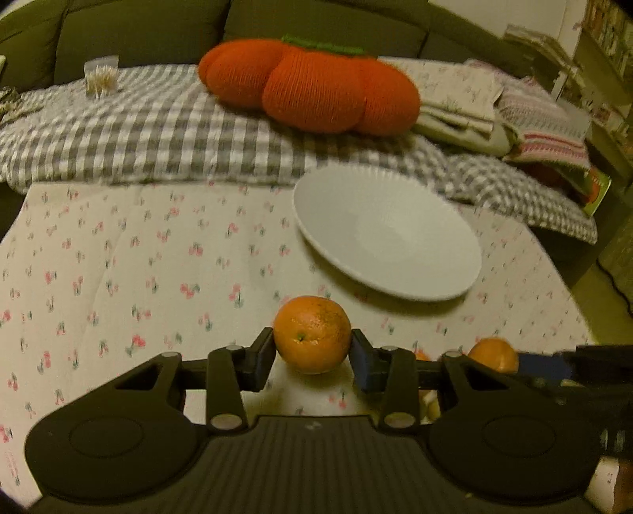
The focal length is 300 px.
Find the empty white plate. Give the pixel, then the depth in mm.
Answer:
(387,234), 334 mm

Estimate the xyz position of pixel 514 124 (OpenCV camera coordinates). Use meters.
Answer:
(0.471, -0.329, 0.508)

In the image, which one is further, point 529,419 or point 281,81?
point 281,81

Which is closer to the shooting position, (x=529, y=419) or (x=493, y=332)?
(x=529, y=419)

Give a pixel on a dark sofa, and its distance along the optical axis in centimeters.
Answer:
(236,23), 59.8 centimeters

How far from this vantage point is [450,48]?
68.6 cm

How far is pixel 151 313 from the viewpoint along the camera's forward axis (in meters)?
0.209

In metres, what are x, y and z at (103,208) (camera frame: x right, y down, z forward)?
(-0.241, -0.066, 0.273)

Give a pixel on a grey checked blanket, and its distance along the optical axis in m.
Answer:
[139, 131], 0.300 m

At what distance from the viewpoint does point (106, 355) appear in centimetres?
17.4

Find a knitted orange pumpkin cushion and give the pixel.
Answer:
(313, 85)

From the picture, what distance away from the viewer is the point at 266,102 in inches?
12.34

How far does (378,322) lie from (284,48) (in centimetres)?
37.5

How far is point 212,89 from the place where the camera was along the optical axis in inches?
13.09

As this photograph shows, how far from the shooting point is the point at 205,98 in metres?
0.374

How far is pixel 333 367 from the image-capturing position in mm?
139

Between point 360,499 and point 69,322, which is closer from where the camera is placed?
point 360,499

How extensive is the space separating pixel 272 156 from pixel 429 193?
0.206 metres

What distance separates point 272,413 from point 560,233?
72.6 cm

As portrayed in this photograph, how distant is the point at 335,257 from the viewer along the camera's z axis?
0.241 m

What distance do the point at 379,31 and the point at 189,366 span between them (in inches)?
36.37
